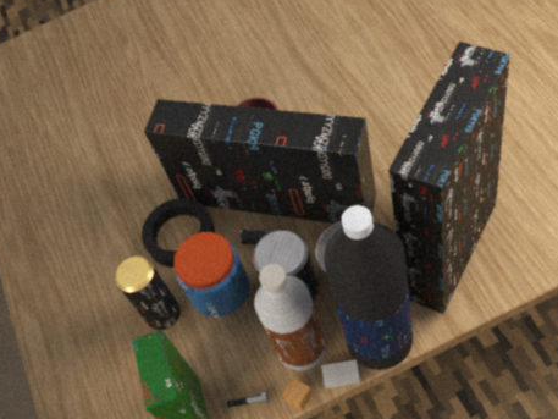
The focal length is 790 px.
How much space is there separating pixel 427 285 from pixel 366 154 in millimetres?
193

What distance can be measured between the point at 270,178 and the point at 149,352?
310 millimetres

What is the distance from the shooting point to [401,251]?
0.846 metres

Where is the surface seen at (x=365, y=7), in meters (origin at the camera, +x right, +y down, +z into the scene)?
(0.151, -0.351, 1.379)

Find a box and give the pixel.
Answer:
[172, 390]

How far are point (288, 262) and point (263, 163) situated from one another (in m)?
0.145

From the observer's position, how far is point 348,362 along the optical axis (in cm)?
102.7

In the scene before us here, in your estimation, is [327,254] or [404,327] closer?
[327,254]

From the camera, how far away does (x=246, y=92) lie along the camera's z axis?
4.353 ft

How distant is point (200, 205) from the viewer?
1.190 meters

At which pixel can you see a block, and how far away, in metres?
[341, 374], 1.020 metres

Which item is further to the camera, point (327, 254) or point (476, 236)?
point (476, 236)

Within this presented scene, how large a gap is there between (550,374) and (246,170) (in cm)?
88.2

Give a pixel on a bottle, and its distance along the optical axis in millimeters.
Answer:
(289,319), 920 millimeters

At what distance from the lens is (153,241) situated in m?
1.172

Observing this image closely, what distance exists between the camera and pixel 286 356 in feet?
3.313

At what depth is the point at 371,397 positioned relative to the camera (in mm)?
1651

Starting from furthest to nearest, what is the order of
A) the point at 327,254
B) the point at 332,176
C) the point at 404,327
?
the point at 332,176 > the point at 404,327 > the point at 327,254

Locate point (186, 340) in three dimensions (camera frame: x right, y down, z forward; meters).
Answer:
(-0.131, 0.184, 1.102)

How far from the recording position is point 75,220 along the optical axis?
1250 millimetres
